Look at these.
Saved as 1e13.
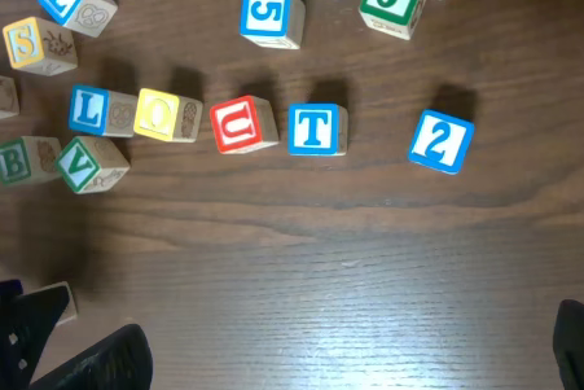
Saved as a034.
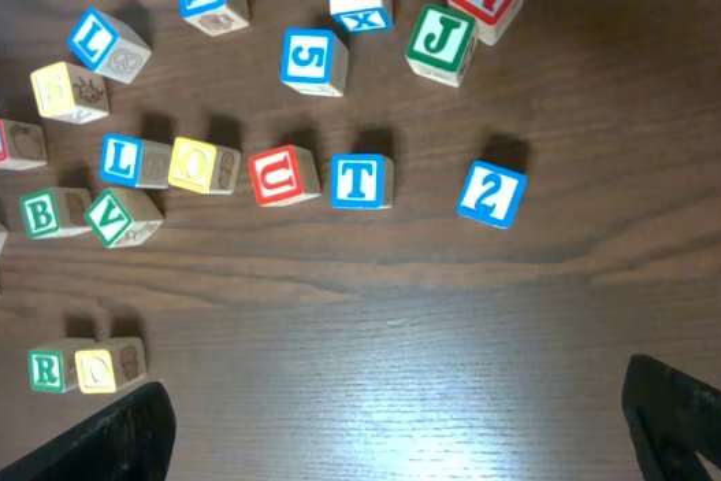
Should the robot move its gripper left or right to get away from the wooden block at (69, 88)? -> right
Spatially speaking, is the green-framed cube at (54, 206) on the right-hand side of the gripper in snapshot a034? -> no
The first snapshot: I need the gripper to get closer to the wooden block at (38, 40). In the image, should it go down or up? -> up
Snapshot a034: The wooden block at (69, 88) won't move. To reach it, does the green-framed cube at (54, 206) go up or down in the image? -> up
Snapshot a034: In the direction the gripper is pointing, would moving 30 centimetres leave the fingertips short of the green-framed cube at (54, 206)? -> no
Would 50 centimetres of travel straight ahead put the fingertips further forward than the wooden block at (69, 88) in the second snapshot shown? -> yes
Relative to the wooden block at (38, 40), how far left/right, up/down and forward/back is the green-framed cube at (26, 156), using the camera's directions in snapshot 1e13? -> left: 1.6 centimetres, down: 7.9 centimetres and forward: 1.1 centimetres
